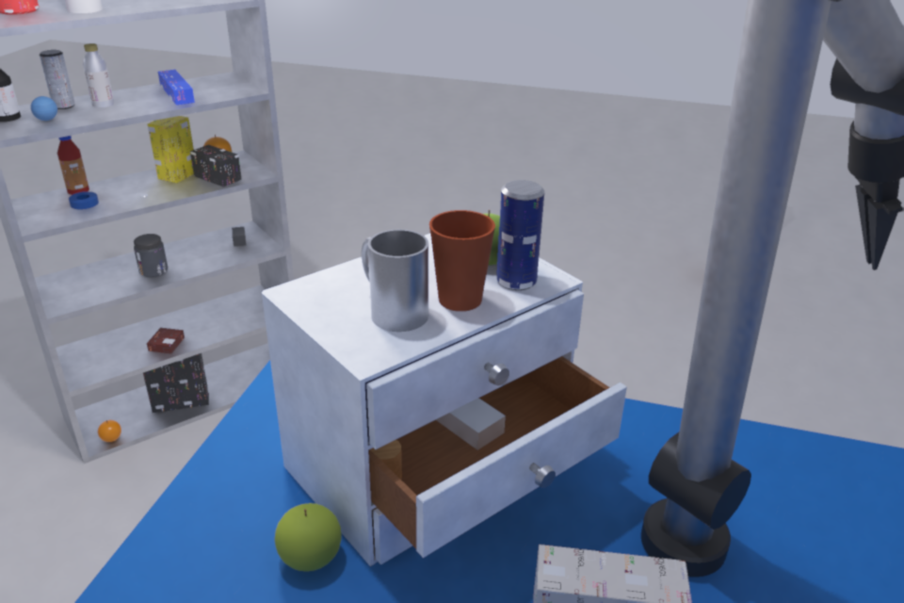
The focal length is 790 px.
[request] How far is it from the mug at (397, 279) over to the block at (475, 423) (centimeters)? Reply in plain English.
[reply] Somewhere around 25.4 cm.
[request] Quick one: depth of the mug at (397, 279) (centimeters)? Reply in plain English.
[reply] 89.4 cm or so.
[request] Need depth of the block at (475, 423) from the camera. In centimeters, please. Reply in plain English.
[reply] Maybe 104.1 cm.
[request] Say which is nearer to the lens: the can at (520, 234) or the spot at (164, 459). Reply in plain English.
[reply] That would be the can at (520, 234).
